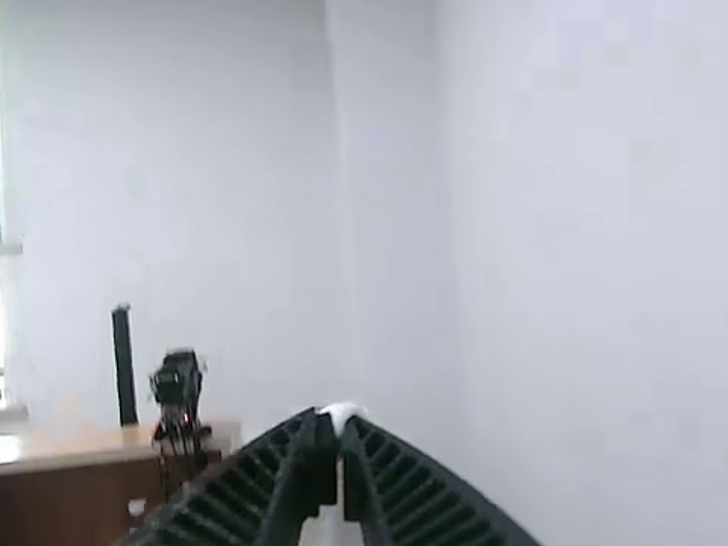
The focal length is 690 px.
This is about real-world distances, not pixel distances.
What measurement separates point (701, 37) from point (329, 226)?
39.33 inches

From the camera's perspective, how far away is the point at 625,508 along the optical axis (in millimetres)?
892

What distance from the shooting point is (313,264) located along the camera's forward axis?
5.313ft

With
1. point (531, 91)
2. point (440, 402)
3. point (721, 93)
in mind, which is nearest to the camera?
point (721, 93)

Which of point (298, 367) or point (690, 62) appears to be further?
point (298, 367)

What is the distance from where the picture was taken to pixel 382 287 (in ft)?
4.677

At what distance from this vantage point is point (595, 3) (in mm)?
895

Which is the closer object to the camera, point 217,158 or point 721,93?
point 721,93

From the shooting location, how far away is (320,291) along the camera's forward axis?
1.614m

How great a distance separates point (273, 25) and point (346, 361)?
806 millimetres

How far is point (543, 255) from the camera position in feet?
3.420

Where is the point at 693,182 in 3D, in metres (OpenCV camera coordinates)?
(0.357, -0.097, 0.746)

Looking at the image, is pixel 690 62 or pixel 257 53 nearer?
pixel 690 62

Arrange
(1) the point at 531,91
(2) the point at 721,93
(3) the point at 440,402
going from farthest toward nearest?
(3) the point at 440,402, (1) the point at 531,91, (2) the point at 721,93

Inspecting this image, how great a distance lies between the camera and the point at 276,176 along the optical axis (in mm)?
1634

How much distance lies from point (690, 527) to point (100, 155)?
1.449 m

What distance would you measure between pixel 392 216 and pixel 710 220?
2.522 feet

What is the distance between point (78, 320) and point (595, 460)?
1233 millimetres

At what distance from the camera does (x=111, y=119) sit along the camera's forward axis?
166.2 centimetres

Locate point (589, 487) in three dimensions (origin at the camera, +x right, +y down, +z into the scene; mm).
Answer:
(322, 307, 970)

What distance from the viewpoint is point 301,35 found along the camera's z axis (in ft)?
5.380

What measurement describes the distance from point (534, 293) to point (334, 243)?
2.117ft

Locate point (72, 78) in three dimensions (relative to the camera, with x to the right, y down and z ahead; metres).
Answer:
(-0.689, -0.459, 1.670)
